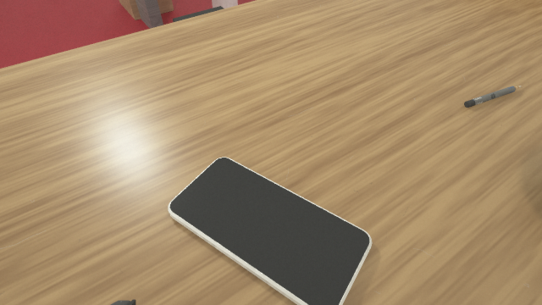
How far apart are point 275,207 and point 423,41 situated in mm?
360

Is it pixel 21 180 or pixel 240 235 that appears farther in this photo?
pixel 21 180

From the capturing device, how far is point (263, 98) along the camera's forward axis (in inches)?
14.22

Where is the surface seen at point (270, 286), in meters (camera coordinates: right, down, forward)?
(0.000, 0.092, 0.215)

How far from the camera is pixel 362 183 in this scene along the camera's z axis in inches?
10.88

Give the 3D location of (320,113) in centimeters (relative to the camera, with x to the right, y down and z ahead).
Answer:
(5.4, -4.3, 34.3)

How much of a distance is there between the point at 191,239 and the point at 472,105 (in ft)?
1.06

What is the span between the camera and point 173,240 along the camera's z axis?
240mm

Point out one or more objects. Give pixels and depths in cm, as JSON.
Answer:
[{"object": "phone", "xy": [273, 233], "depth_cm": 23.4}, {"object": "pen", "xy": [490, 96], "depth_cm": 35.1}]

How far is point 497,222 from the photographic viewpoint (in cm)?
24.9

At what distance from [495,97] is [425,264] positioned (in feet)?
0.79

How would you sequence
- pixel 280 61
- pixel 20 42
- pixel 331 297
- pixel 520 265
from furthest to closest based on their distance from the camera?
1. pixel 20 42
2. pixel 280 61
3. pixel 520 265
4. pixel 331 297

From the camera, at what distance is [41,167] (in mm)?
291

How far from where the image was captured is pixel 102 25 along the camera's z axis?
6.652 feet

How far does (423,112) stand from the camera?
1.126 ft

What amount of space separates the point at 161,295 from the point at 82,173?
14.4cm

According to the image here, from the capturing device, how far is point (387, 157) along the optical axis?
29.8 cm

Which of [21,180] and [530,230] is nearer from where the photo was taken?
[530,230]
